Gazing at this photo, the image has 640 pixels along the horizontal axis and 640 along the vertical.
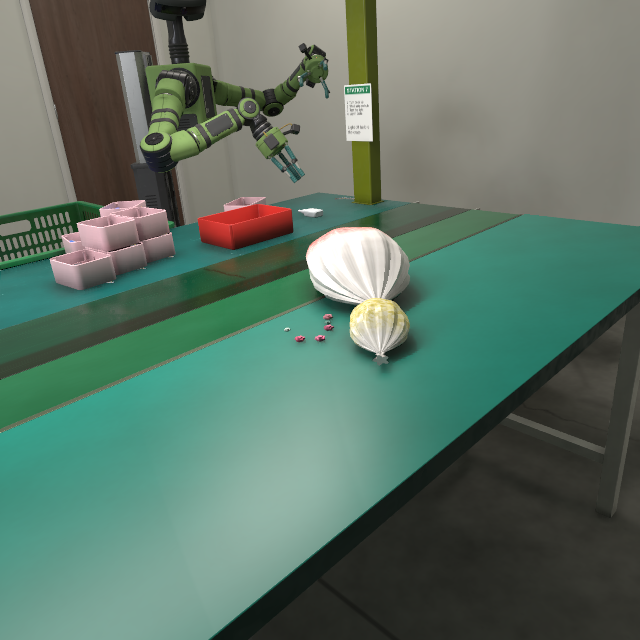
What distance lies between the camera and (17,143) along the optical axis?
3.418 m

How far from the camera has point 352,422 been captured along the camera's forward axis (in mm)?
584

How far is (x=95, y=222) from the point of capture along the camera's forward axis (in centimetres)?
121.2

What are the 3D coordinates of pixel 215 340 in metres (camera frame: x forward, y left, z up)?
(0.808, 0.153, -0.030)

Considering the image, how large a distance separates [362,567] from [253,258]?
2.592 feet

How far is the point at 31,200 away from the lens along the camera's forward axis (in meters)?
3.549

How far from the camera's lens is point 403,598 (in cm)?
125.3

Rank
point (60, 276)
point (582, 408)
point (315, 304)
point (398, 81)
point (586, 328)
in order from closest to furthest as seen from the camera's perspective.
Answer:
point (586, 328) < point (315, 304) < point (60, 276) < point (582, 408) < point (398, 81)

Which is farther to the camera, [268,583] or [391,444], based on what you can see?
[391,444]

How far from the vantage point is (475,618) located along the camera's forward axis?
1.194m

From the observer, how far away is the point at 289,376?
68.7 cm

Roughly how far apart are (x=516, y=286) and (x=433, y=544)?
30.81 inches

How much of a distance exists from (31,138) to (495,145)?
9.193 feet

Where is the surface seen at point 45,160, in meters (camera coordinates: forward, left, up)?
(3.552, 1.770, 1.028)

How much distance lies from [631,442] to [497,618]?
2.705ft

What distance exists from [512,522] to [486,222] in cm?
77.9

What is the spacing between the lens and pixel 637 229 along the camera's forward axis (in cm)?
118.2

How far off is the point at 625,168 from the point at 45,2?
3399 millimetres

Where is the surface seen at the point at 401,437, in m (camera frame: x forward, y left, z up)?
(0.554, -0.082, -0.118)

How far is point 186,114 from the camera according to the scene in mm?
1798

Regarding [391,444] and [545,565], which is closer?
[391,444]

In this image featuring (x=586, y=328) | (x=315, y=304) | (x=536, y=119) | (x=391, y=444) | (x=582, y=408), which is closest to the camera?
(x=391, y=444)

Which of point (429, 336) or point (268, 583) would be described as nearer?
point (268, 583)
